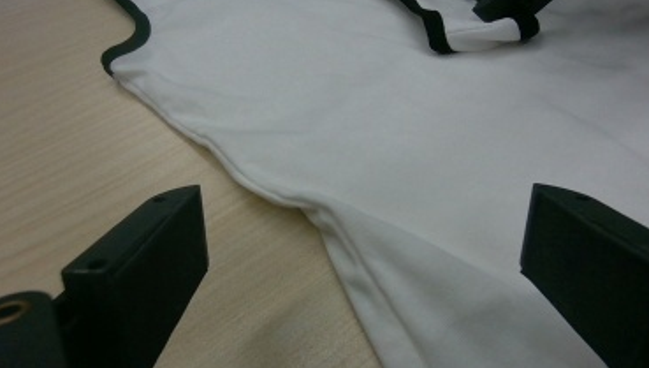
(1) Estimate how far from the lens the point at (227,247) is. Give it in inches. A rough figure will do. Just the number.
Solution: 6
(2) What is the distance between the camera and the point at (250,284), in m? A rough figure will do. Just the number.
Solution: 0.13
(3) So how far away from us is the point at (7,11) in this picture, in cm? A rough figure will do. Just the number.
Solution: 32
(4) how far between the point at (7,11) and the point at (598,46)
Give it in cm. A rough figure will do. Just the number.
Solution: 44
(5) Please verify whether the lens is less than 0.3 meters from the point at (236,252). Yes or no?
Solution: Yes.
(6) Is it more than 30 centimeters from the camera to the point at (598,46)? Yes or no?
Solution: No.
